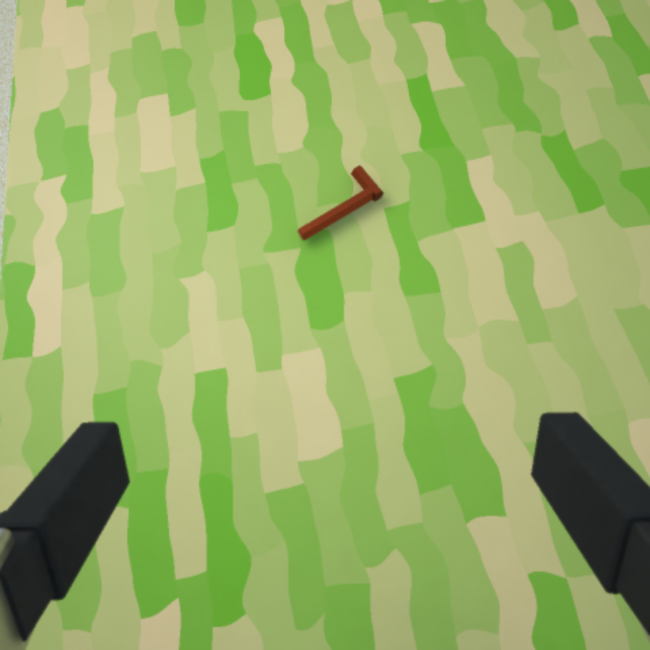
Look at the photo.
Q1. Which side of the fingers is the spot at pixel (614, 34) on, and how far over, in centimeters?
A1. 17.6 cm right, approximately.

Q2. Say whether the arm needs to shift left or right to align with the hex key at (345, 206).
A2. Right, I think.

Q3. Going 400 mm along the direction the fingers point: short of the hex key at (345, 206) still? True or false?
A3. false

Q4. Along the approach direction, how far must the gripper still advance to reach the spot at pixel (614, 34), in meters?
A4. Approx. 0.238 m.

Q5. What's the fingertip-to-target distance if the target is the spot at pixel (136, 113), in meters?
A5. I estimate 0.266 m.

